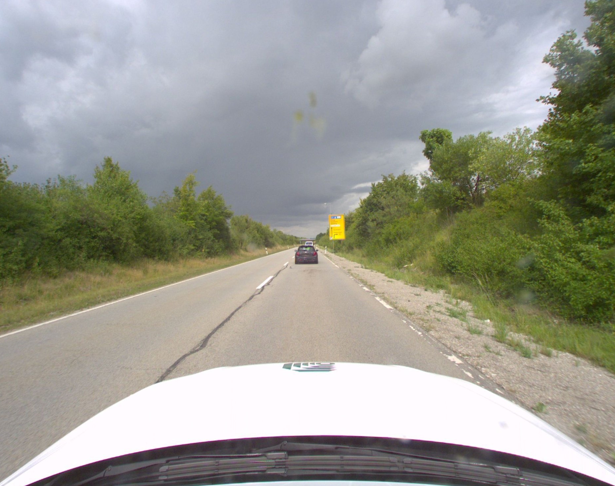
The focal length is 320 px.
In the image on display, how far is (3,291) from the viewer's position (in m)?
9.71

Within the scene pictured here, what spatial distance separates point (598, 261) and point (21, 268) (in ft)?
52.0

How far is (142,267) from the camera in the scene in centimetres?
1799

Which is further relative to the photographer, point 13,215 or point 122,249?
point 122,249

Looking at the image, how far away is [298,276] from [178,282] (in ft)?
17.1

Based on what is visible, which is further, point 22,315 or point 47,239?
point 47,239

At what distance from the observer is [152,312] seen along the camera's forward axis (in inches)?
288

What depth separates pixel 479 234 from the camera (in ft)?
44.0

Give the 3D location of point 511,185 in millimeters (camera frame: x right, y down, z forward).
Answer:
(9295, -2589, 14715)

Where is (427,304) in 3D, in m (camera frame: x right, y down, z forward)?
(2.96, 1.50, 7.94)

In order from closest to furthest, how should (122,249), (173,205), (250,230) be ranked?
(122,249)
(173,205)
(250,230)

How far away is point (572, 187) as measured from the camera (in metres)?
9.35

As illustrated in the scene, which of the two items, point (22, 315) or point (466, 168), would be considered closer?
point (22, 315)

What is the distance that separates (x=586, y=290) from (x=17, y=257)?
15.8m

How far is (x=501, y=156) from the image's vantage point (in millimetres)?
14789

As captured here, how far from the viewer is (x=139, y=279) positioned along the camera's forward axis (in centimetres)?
1542

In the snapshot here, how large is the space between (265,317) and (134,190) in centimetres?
1726

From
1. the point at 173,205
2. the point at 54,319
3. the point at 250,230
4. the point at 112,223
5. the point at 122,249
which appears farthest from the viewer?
the point at 250,230

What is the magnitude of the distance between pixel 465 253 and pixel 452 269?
1.45 metres

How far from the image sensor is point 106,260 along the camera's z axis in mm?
15975

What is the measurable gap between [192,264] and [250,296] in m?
17.0

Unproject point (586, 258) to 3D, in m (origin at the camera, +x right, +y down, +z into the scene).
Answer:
(5.16, 0.29, 5.97)

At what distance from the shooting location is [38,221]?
1243 centimetres
